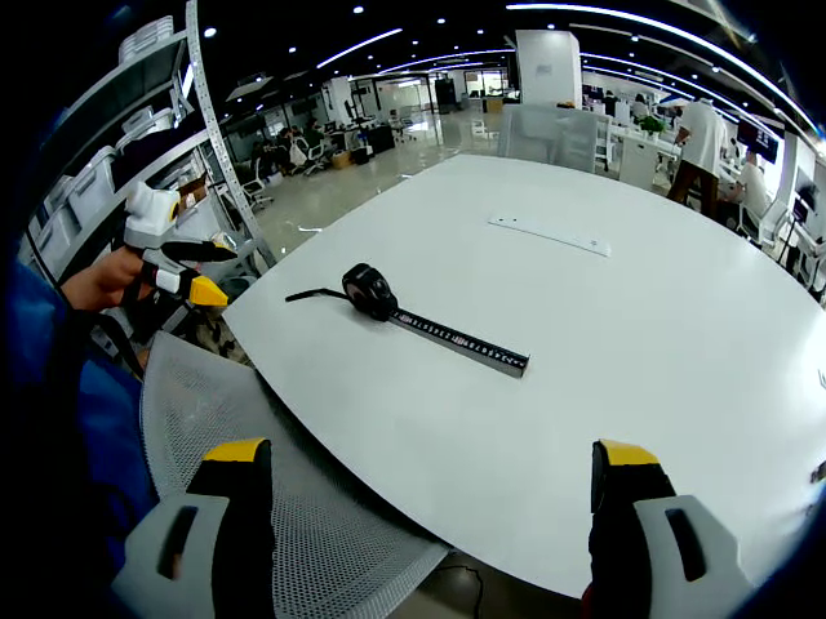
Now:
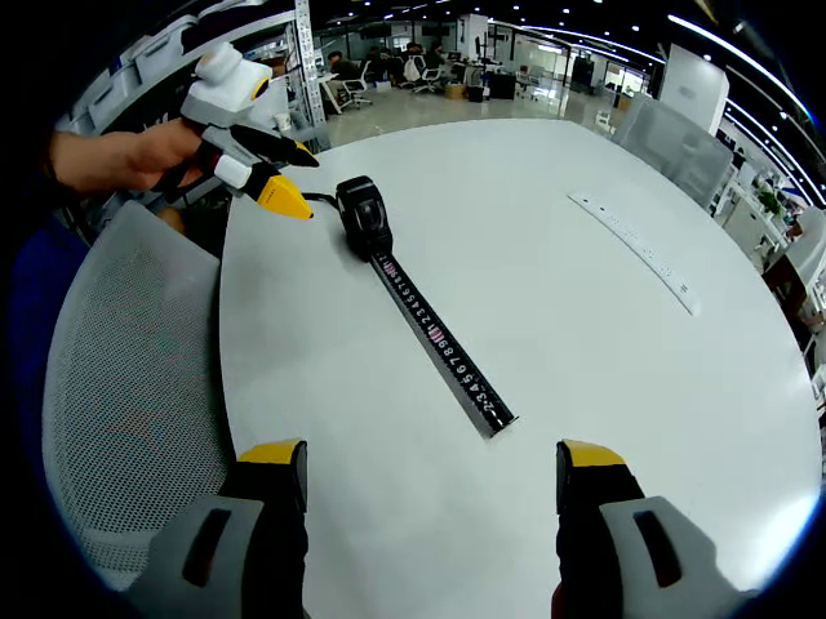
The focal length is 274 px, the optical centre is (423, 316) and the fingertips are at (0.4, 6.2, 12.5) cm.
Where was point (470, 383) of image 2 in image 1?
[494, 354]
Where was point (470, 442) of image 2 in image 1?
[509, 386]
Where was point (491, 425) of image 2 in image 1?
[519, 368]
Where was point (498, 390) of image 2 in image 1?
[510, 352]
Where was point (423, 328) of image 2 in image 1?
[450, 340]
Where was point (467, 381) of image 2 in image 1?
[492, 354]
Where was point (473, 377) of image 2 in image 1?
[493, 350]
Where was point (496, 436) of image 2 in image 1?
[524, 374]
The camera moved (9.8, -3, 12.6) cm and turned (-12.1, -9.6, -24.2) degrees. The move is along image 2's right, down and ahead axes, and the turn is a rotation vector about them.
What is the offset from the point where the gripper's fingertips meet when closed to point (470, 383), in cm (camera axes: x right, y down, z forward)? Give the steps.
Same point in image 1: (494, 354)
Lens distortion: small
Corrected for the turn = (494, 354) rotated by (12.1, 9.6, 24.2) degrees = (532, 334)
Disparity in x = 532 - 470 = 62 px
Pixels from centre = 532 - 423 = 109 px
Depth = (focal length * move right - pixels from centre * move ahead) / disparity = (274 * 9.8 - 109 * 12.6) / 62 = (2685.2 - 1373.4) / 62 = 1311.8 / 62 = 21.2 cm
Right of the camera ≈ 3.7 cm
Down from the camera ≈ 5.4 cm
From the fingertips = (right, down, depth) - fingertips = (3.7, 5.4, 21.2) - (0.4, 6.2, 12.5) = (3.3, -0.8, 8.7) cm
Between the fingers? no
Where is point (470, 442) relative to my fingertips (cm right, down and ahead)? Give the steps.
Same point in image 1: (509, 386)
Lens distortion: small
Corrected for the turn = (509, 386) rotated by (12.1, 9.6, 24.2) degrees = (530, 369)
Disparity in y = 369 - 442 = -73 px
Pixels from centre = 369 - 316 = 53 px
Depth = (focal length * move down - pixels from centre * move ahead) / disparity = (274 * (-3) - 53 * 12.6) / (-73) = (-822 - 667.8) / (-73) = -1489.8 / (-73) = 20.4 cm
Right of the camera ≈ 3.8 cm
Down from the camera ≈ 10.3 cm
From the fingertips = (right, down, depth) - fingertips = (3.8, 10.3, 20.4) - (0.4, 6.2, 12.5) = (3.4, 4.1, 7.9) cm
Between the fingers? no
